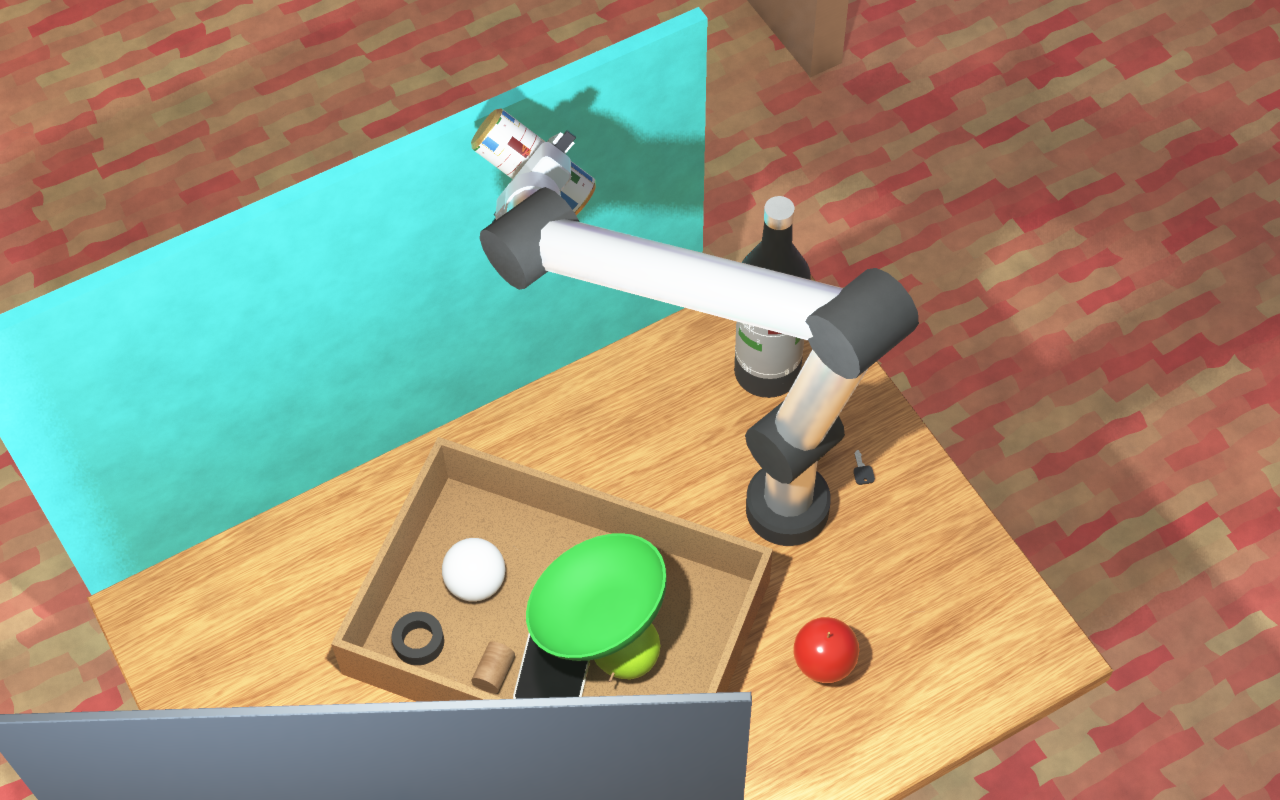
The distance between the camera and the cylinder @ (493, 667) comes out to 199 cm.
The key @ (862, 471) is at a depth of 214 cm.
The real-world distance between the ball @ (473, 569) and the key @ (862, 471) is approximately 45 cm.
